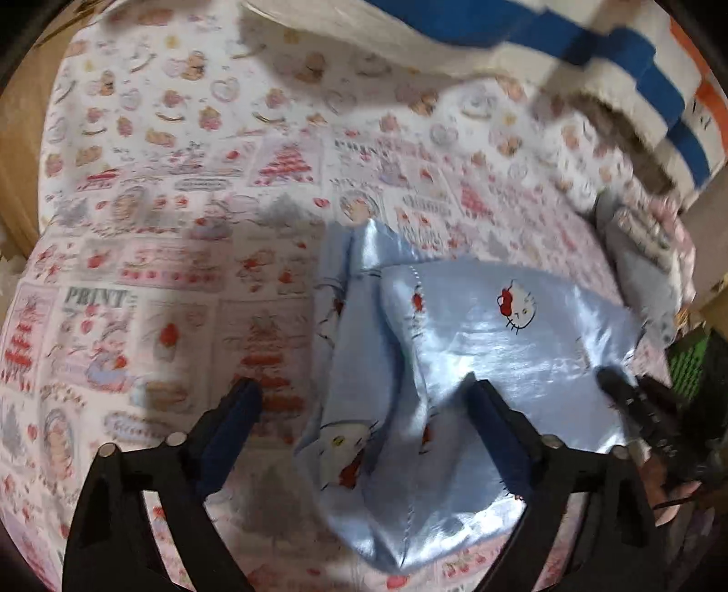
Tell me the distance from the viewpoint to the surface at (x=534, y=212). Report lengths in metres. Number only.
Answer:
0.288
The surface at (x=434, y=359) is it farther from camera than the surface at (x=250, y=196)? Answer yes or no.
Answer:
no
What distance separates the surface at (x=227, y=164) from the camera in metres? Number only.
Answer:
0.184
